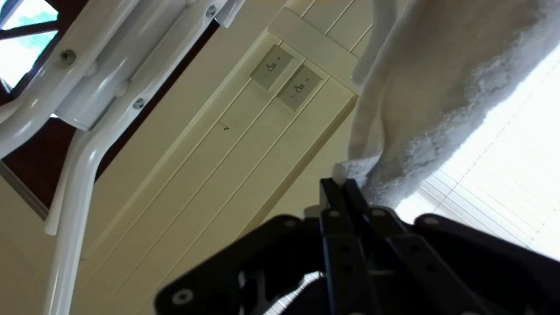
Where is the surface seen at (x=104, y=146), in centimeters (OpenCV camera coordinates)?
(-11.7, -0.9, 21.1)

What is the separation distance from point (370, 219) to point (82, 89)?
18.6cm

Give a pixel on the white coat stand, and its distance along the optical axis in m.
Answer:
(103, 85), 0.203 m

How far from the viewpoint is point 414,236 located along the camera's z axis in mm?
104

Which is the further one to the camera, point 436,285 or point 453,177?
point 453,177

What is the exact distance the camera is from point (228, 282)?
0.09 metres

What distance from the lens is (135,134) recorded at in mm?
941

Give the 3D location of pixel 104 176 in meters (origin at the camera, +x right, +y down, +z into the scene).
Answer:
(-0.525, 0.051, 0.947)

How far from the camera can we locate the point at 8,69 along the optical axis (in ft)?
3.48

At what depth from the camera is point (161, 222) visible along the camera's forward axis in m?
0.91

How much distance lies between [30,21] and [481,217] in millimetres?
1455

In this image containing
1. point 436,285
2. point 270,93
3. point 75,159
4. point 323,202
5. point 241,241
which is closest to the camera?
point 436,285

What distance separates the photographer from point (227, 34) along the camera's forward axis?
927 millimetres

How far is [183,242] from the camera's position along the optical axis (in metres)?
0.89

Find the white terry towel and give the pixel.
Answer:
(446,96)

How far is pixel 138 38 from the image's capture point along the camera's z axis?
203 mm

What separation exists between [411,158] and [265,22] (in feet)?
2.83

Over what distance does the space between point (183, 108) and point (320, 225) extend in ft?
2.88

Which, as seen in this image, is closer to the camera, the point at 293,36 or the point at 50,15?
the point at 293,36
